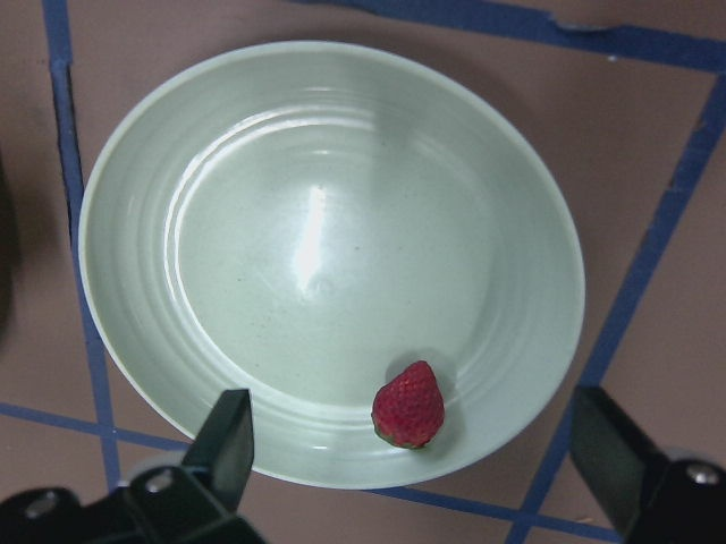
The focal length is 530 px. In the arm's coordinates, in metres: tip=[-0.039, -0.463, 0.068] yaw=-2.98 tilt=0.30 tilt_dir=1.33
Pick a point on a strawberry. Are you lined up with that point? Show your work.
Strawberry: pixel (406, 414)
Where the gripper would land: (422, 289)
Offset right in the picture ≈ -0.004 m
Offset up in the picture ≈ -0.050 m
Picture right, in the arm's axes = (cos(yaw), sin(yaw)) = (cos(-2.98), sin(-2.98)) = (-0.987, -0.161)
Picture up, in the arm's axes = (-sin(yaw), cos(yaw)) = (0.161, -0.987)
Move = offset right * picture right + offset up * picture up = -0.004 * (-0.987, -0.161) + (-0.050) * (0.161, -0.987) = (-0.004, 0.050) m
Goal = tip + move = (-0.039, -0.463) + (-0.004, 0.050) = (-0.043, -0.413) m
Length of the move = sqrt((-0.004)^2 + 0.050^2) = 0.050 m
Lined up (within 0.02 m)? 0.050 >= 0.02, so no
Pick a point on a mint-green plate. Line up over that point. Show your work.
Mint-green plate: pixel (313, 218)
Where the gripper would land: (422, 289)
Offset right in the picture ≈ -0.044 m
Offset up in the picture ≈ 0.029 m
Picture right, in the arm's axes = (cos(yaw), sin(yaw)) = (cos(-2.98), sin(-2.98)) = (-0.987, -0.161)
Picture up, in the arm's axes = (-sin(yaw), cos(yaw)) = (0.161, -0.987)
Move = offset right * picture right + offset up * picture up = -0.044 * (-0.987, -0.161) + 0.029 * (0.161, -0.987) = (0.048, -0.022) m
Goal = tip + move = (-0.039, -0.463) + (0.048, -0.022) = (0.009, -0.485) m
Length of the move = sqrt(0.048^2 + (-0.022)^2) = 0.053 m
Lined up before moving (within 0.02 m)? 0.053 >= 0.02, so no
